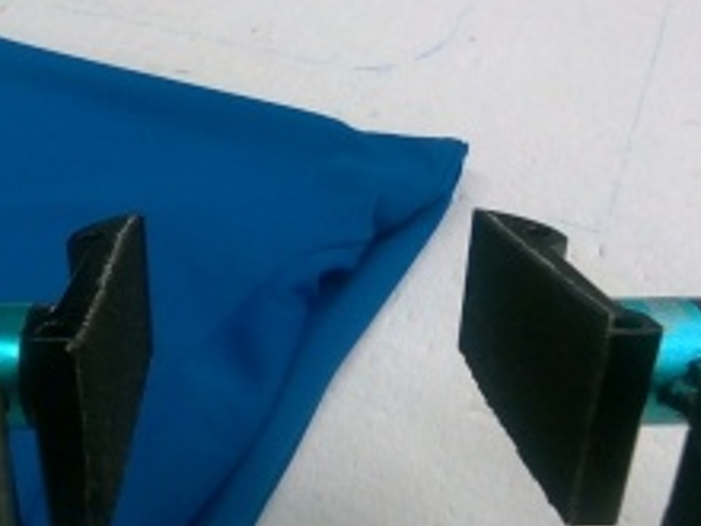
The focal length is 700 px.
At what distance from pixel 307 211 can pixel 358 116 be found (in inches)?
2.39

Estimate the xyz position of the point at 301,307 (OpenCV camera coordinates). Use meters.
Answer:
(-0.013, 0.011, 0.178)

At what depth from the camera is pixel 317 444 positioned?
0.525ft

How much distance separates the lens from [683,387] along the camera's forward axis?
8.5cm

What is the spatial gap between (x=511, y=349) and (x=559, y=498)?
0.020 metres

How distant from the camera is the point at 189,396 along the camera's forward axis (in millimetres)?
161

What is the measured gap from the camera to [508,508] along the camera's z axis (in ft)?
0.501

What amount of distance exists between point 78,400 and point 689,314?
0.237ft

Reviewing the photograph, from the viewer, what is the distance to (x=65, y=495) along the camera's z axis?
2.98 inches

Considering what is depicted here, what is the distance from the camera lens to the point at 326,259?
186 millimetres

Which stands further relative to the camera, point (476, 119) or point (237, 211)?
point (476, 119)

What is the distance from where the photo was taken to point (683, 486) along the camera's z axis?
7.9 cm

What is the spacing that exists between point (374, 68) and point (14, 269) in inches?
5.90

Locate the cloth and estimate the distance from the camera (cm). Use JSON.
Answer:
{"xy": [329, 320], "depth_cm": 17.7}

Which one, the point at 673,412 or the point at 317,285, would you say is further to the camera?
the point at 317,285

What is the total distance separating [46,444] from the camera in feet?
0.241

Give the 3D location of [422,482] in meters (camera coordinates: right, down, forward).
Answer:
(0.015, 0.048, 0.155)

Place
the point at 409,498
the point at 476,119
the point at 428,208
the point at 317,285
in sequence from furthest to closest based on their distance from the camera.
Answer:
the point at 476,119
the point at 428,208
the point at 317,285
the point at 409,498
